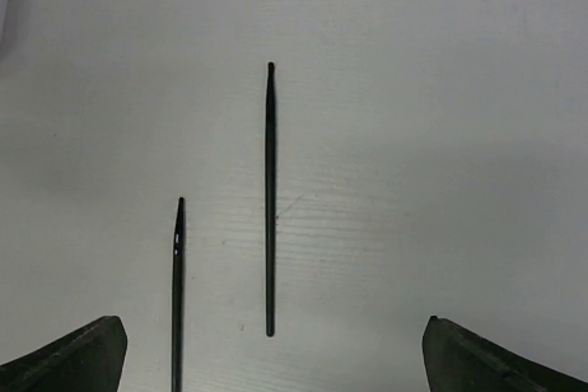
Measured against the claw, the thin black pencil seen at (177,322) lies left.
